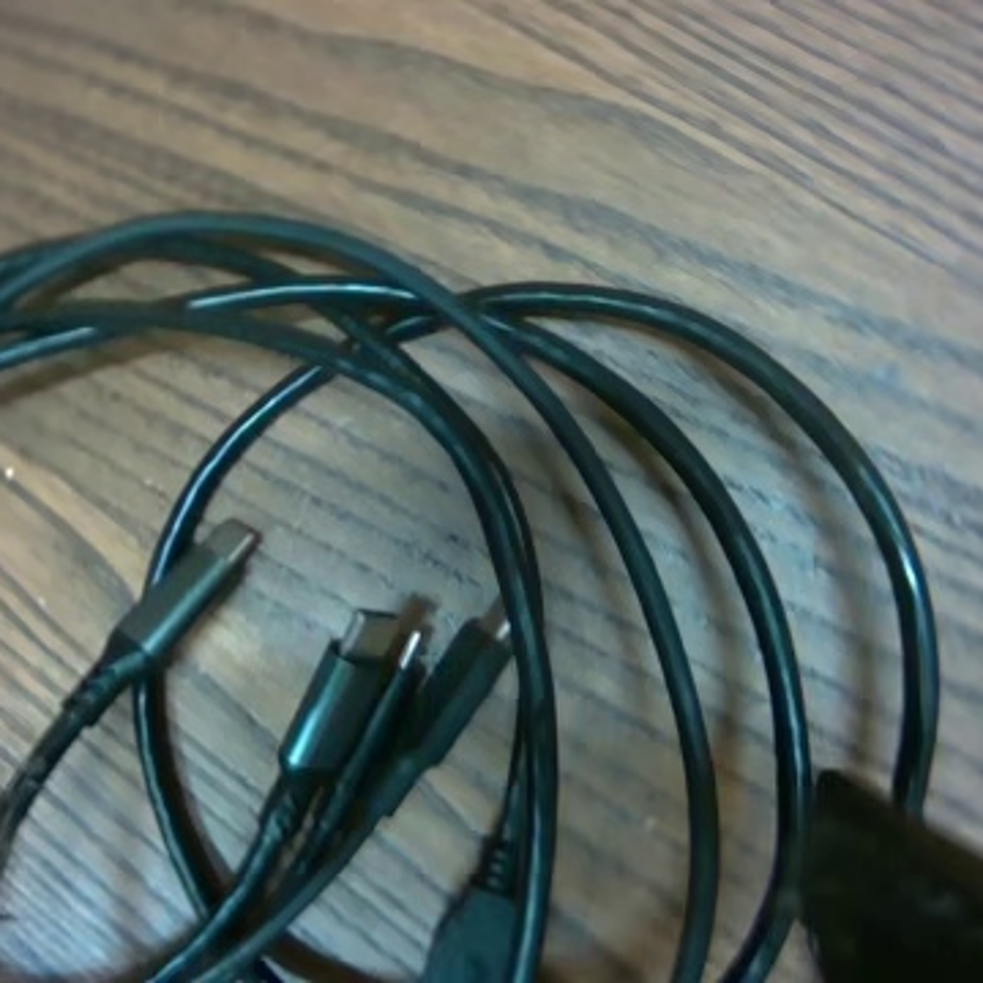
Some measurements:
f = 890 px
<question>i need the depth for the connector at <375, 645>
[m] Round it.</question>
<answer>0.15 m</answer>
